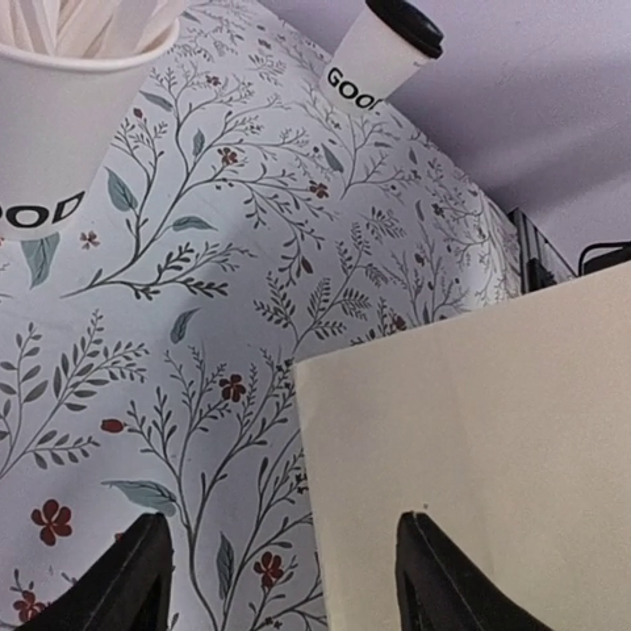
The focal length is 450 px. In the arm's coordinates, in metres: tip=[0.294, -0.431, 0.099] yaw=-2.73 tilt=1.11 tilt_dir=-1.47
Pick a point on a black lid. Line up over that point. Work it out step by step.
Black lid: at (431, 33)
Where the gripper would land: (163, 544)
Error right in the image ≈ 0.136 m
Error up in the image ≈ 0.387 m
Image right, in the arm's axes = (cos(yaw), sin(yaw)) = (cos(-2.73), sin(-2.73)) = (-0.916, -0.400)
Image up, in the arm's axes = (-sin(yaw), cos(yaw)) = (0.400, -0.916)
Move = error right × image right + error up × image up = 0.136 × (-0.916, -0.400) + 0.387 × (0.400, -0.916) = (0.030, -0.409) m
New position = tip + move = (0.294, -0.431) + (0.030, -0.409) = (0.324, -0.840) m
Length of the move = √(0.030² + (-0.409)²) = 0.410 m
Lined up before moving (within 0.02 m)? 0.410 ≥ 0.02, so no
